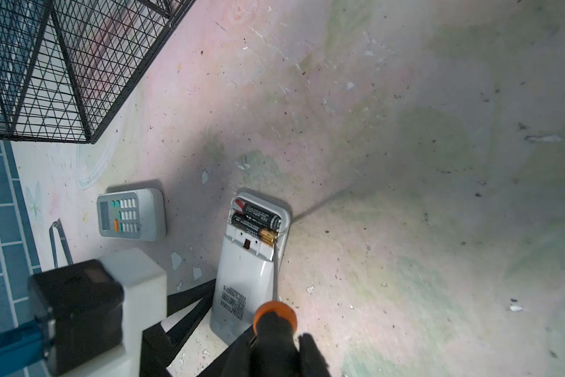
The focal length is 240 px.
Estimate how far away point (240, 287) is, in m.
0.20
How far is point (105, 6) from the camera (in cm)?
29.9
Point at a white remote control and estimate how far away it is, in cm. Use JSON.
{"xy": [130, 210], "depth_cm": 28.7}
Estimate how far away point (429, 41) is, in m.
0.13
